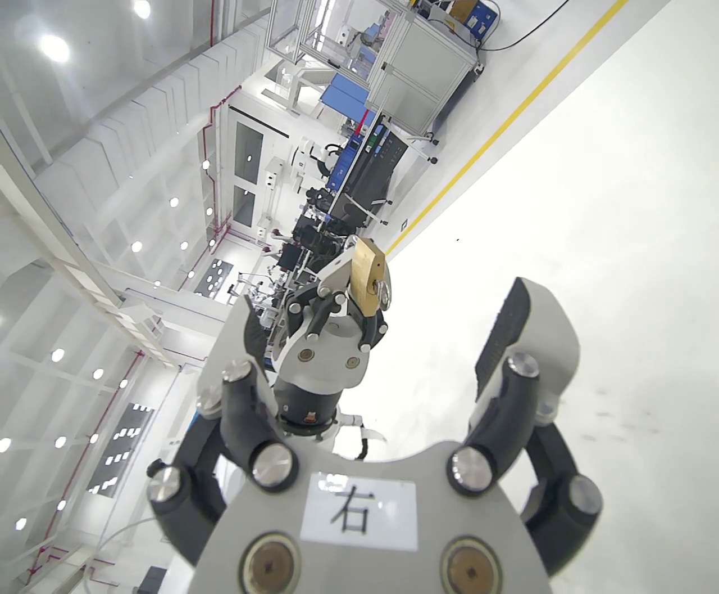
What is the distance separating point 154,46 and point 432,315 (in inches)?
221.10

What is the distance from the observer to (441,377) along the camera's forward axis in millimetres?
359

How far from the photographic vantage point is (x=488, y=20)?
2.69m

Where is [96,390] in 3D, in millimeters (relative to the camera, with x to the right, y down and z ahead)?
(-5611, 2387, 5175)

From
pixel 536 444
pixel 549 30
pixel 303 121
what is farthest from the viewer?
pixel 303 121

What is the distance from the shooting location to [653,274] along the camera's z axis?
0.598 feet

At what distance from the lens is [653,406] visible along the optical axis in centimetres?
15.3

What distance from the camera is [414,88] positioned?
284.2cm

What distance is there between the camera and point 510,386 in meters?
0.08

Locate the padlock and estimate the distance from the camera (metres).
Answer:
(368, 276), 0.210 metres

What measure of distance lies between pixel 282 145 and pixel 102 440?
7462 millimetres

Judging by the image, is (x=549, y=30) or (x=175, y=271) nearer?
(x=549, y=30)

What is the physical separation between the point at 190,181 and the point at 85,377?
4.62 metres

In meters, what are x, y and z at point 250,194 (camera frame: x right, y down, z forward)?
(-2.853, -2.095, 6.783)

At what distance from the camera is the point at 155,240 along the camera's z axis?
5955mm

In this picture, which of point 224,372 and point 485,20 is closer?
point 224,372

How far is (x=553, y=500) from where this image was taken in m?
0.07

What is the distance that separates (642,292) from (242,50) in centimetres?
644.4
